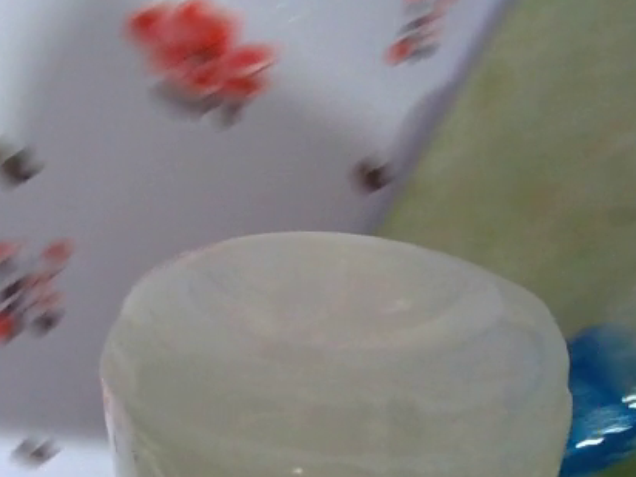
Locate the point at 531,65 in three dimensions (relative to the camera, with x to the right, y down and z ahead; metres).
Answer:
(0.168, -0.135, 0.485)

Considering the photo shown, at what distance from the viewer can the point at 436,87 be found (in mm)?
567

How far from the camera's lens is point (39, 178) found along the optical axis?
1.619ft

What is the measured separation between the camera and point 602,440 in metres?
0.296

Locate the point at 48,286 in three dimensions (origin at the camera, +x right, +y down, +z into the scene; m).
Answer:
(-0.247, 0.044, 0.542)

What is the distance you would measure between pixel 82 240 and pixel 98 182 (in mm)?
57

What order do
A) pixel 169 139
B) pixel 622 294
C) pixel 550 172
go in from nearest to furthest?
pixel 622 294 < pixel 550 172 < pixel 169 139

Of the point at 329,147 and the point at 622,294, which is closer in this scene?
the point at 622,294

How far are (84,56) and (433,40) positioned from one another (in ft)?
0.961

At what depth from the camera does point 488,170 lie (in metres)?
0.491

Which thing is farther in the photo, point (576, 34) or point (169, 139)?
point (169, 139)

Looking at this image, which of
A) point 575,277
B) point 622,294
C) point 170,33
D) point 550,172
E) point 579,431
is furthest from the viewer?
point 170,33

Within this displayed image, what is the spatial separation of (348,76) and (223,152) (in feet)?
0.418

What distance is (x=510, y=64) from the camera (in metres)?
0.506

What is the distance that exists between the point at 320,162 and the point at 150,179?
0.509 feet

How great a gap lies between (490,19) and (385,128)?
0.427ft

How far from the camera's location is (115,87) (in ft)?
1.571

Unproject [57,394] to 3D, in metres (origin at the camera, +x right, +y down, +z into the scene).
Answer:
(-0.268, 0.161, 0.602)

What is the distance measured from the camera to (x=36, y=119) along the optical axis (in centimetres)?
47.1

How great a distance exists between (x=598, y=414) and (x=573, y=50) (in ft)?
0.918

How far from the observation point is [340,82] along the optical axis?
53.5 cm

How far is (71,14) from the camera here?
0.445 metres

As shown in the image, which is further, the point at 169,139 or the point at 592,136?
the point at 169,139
